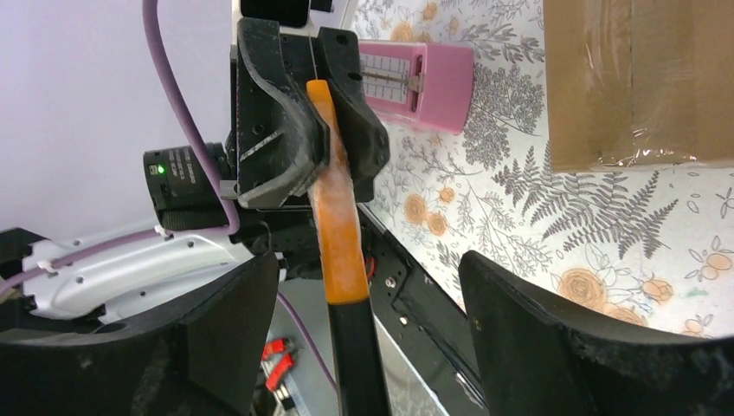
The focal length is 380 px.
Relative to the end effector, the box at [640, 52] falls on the right.
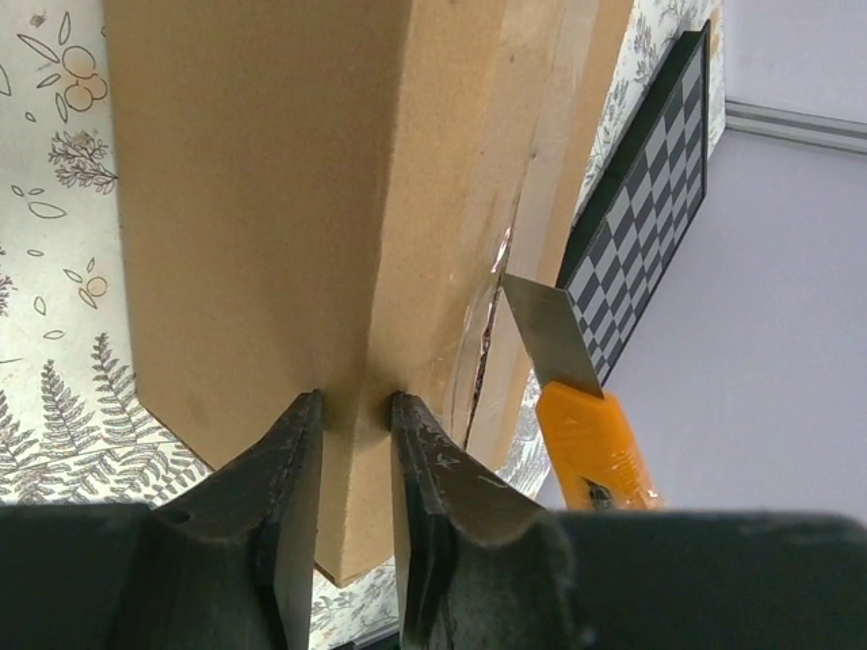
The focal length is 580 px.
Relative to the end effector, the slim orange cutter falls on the right.
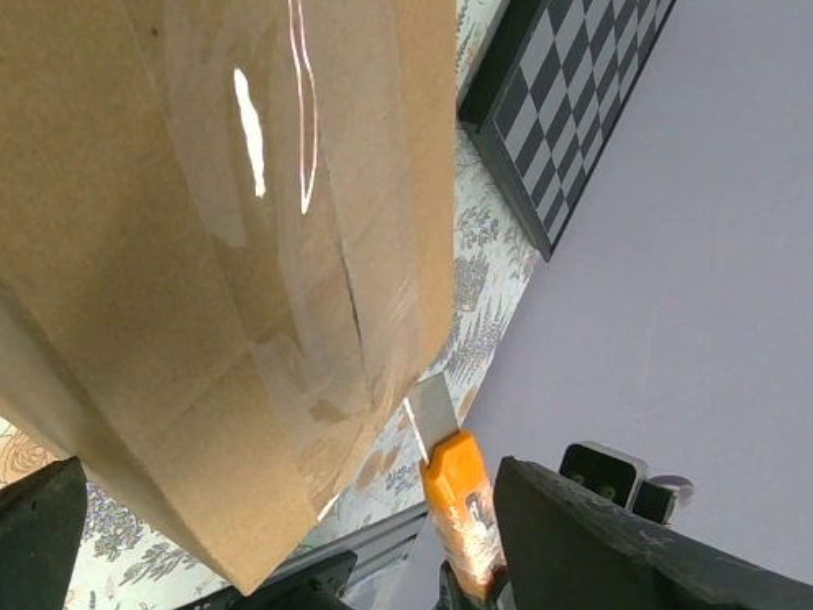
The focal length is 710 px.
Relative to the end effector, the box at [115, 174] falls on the left.
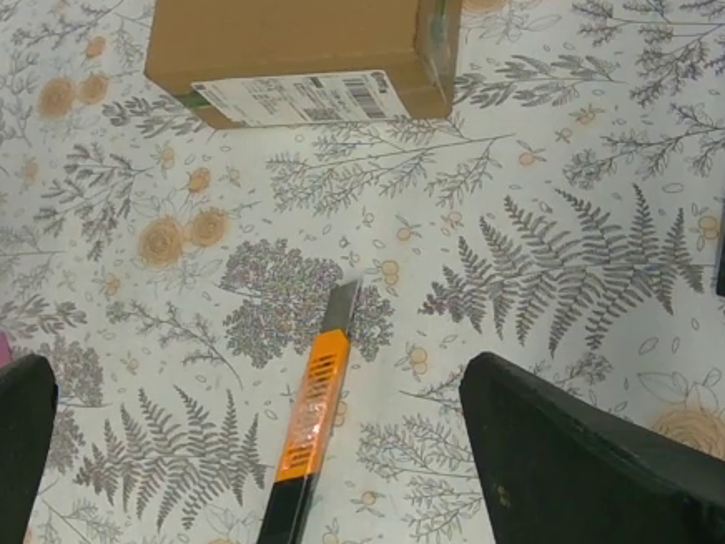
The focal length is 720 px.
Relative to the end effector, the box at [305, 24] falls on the right.
